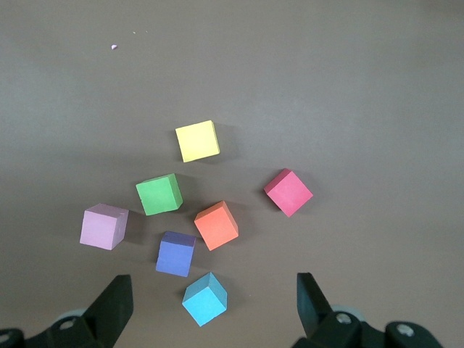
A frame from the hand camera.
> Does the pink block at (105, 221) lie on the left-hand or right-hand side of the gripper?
Left
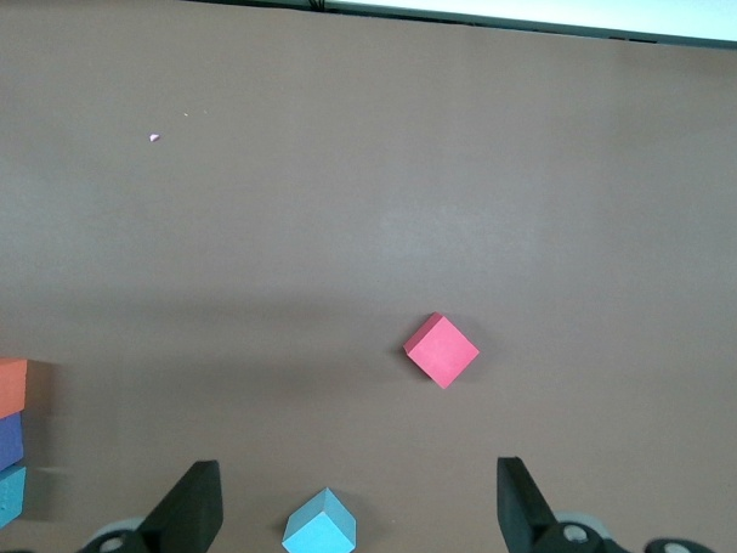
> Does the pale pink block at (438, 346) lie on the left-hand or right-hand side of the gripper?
Right
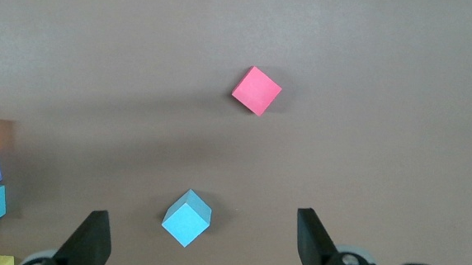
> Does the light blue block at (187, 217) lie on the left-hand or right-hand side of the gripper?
Left
